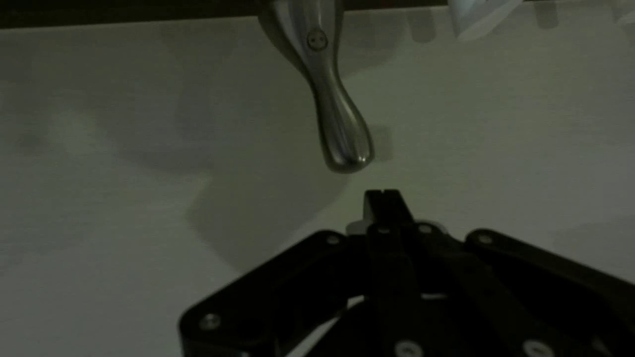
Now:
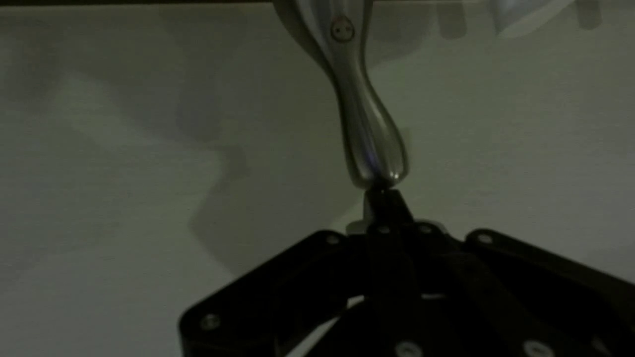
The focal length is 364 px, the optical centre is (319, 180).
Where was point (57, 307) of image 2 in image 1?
[68, 298]
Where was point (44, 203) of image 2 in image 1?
[54, 203]
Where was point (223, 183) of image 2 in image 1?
[218, 180]
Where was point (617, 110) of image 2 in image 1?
[577, 103]
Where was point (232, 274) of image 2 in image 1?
[228, 264]
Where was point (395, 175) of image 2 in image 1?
[362, 159]
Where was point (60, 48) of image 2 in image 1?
[65, 62]
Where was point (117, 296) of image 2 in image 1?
[124, 287]
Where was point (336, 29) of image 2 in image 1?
[312, 40]
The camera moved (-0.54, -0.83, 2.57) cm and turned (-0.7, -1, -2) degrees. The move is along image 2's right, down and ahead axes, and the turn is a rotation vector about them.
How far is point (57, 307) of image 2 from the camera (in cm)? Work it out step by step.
In image 1: (68, 298)
Lens distortion: small
Without the rotation = (68, 298) rotated by (0.7, 1, 2) degrees = (74, 283)
Disparity in y = 283 - 307 = -24 px
Pixels from centre = 283 - 180 = 103 px
Depth = (focal length * move down - pixels from centre * move ahead) / disparity = (364 * (-0.83) - 103 * 2.57) / (-24) = (-302.12 - 264.71) / (-24) = -566.83 / (-24) = 23.6 cm
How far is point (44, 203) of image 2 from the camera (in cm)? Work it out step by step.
In image 1: (54, 203)
Lens distortion: small
Without the rotation = (54, 203) rotated by (0.7, 1, 2) degrees = (63, 189)
Disparity in x = 63 - 44 = 19 px
Pixels from centre = 63 - 319 = -256 px
Depth = (focal length * move right - pixels from centre * move ahead) / disparity = (364 * (-0.54) - (-256) * 2.57) / 19 = (-196.56 - (-657.92)) / 19 = 461.36 / 19 = 24.3 cm
